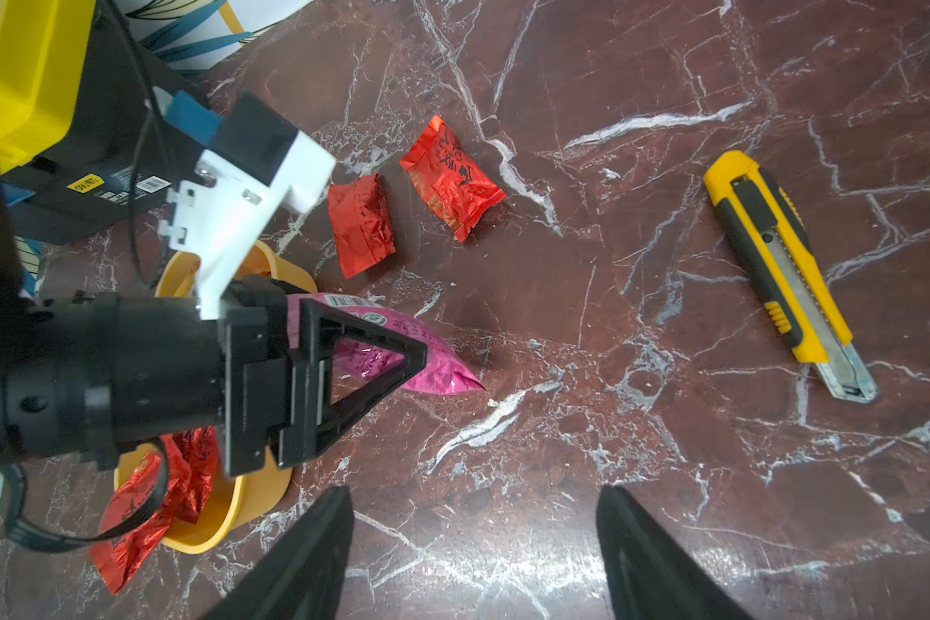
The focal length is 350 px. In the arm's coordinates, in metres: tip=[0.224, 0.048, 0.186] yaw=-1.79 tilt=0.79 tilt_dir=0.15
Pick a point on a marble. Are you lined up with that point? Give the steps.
Marble: pixel (575, 455)
Spot straight below the gripper: (555, 440)
Gap right in the picture ≈ 0.013 m
Gap up in the picture ≈ -0.009 m
Picture right, in the arm's axes = (cos(yaw), sin(yaw)) = (cos(-1.79), sin(-1.79)) = (-0.217, -0.976)
Picture up, in the arm's axes = (-sin(yaw), cos(yaw)) = (0.976, -0.217)
Move = gap right * picture right + gap up * picture up = 0.013 * (-0.217, -0.976) + (-0.009) * (0.976, -0.217) = (-0.012, -0.011) m
Target = tip + move = (0.224, 0.048) + (-0.012, -0.011) = (0.212, 0.037) m
Length of the move = sqrt((-0.012)^2 + (-0.011)^2) = 0.016 m
Lined up (within 0.02 m)? 0.016 < 0.02, so yes
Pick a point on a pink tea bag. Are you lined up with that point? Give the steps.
Pink tea bag: pixel (446, 370)
Spot straight below the gripper: (555, 440)
Gap right in the picture ≈ -0.062 m
Gap up in the picture ≈ 0.045 m
Picture right, in the arm's axes = (cos(yaw), sin(yaw)) = (cos(-1.79), sin(-1.79)) = (-0.217, -0.976)
Picture up, in the arm's axes = (-sin(yaw), cos(yaw)) = (0.976, -0.217)
Move = gap right * picture right + gap up * picture up = -0.062 * (-0.217, -0.976) + 0.045 * (0.976, -0.217) = (0.057, 0.051) m
Target = tip + move = (0.224, 0.048) + (0.057, 0.051) = (0.281, 0.099) m
Length of the move = sqrt(0.057^2 + 0.051^2) = 0.076 m
Lined up (within 0.02 m)? 0.076 >= 0.02, so no
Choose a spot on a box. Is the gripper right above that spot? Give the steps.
Box: pixel (236, 510)
Spot straight below the gripper: (555, 440)
Gap right in the picture ≈ -0.235 m
Gap up in the picture ≈ -0.050 m
Picture right, in the arm's axes = (cos(yaw), sin(yaw)) = (cos(-1.79), sin(-1.79)) = (-0.217, -0.976)
Picture up, in the arm's axes = (-sin(yaw), cos(yaw)) = (0.976, -0.217)
Move = gap right * picture right + gap up * picture up = -0.235 * (-0.217, -0.976) + (-0.050) * (0.976, -0.217) = (0.002, 0.240) m
Target = tip + move = (0.224, 0.048) + (0.002, 0.240) = (0.226, 0.288) m
Length of the move = sqrt(0.002^2 + 0.240^2) = 0.240 m
Lined up (within 0.02 m)? 0.240 >= 0.02, so no
